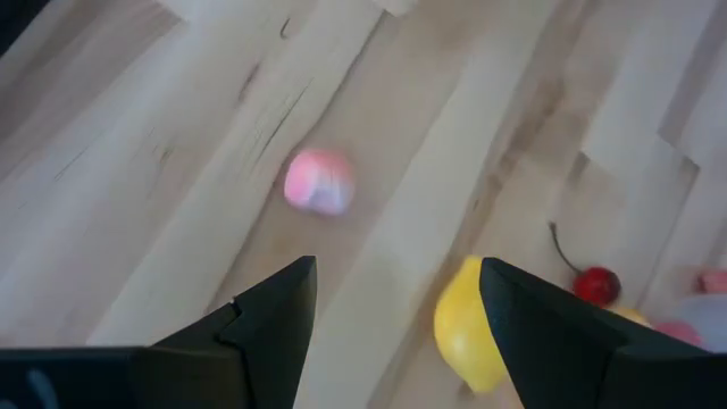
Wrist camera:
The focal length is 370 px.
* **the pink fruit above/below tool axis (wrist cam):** Up: 1.0 cm.
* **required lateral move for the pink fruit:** Left.
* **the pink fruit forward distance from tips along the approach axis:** 5.9 cm.
